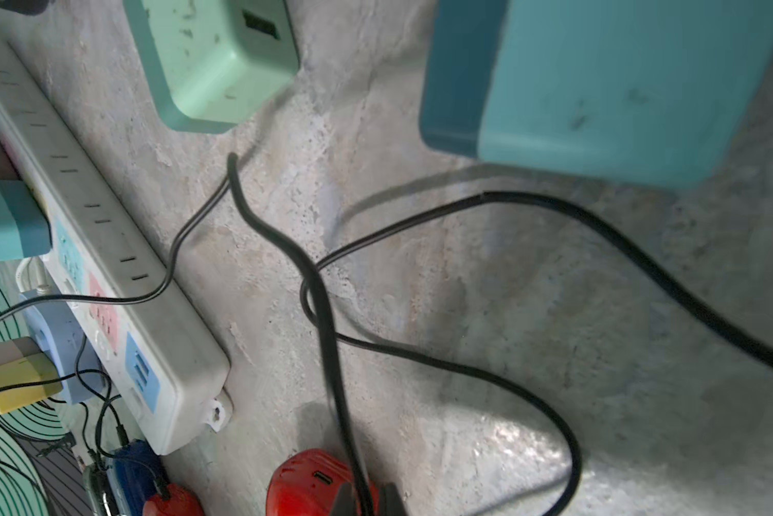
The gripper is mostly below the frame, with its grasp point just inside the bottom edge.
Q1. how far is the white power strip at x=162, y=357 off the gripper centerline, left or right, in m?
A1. Left: 0.097 m.

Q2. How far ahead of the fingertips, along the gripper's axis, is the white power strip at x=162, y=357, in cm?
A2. 7.6 cm.

